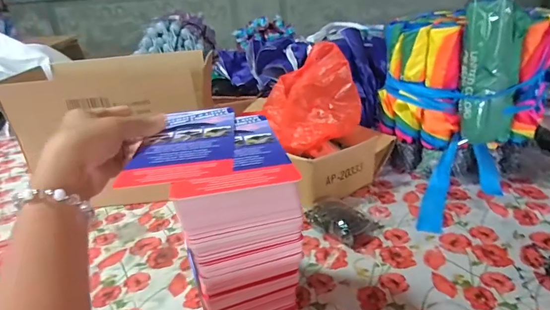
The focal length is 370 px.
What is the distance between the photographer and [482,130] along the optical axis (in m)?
0.651

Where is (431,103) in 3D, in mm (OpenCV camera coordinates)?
(294, -97, 688)

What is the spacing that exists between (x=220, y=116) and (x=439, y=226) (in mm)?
413

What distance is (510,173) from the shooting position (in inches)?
28.58

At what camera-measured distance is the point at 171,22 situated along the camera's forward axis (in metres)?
1.324

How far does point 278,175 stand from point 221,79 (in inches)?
36.04

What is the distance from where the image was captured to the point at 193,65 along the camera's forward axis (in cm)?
64.0

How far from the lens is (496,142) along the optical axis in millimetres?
684

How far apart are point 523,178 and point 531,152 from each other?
2.11 inches

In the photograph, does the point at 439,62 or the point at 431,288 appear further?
the point at 439,62

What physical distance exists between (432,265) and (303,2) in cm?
239.0

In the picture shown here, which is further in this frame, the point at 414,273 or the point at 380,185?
the point at 380,185

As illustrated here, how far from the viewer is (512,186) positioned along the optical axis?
705 mm

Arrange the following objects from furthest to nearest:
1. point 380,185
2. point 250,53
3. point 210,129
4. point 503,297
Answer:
point 250,53 → point 380,185 → point 503,297 → point 210,129

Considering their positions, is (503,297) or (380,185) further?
(380,185)

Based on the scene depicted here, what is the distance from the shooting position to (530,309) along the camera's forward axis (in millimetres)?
433

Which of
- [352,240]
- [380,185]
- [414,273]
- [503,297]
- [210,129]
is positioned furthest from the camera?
[380,185]

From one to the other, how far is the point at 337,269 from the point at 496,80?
1.349 ft

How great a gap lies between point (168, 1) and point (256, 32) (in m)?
1.624

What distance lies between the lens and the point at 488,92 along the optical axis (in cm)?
62.1

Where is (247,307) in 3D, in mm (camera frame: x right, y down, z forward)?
(-26, 145, 350)

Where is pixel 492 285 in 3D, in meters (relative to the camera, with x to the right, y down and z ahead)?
(0.281, 0.169, 0.473)

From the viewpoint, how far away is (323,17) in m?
2.576
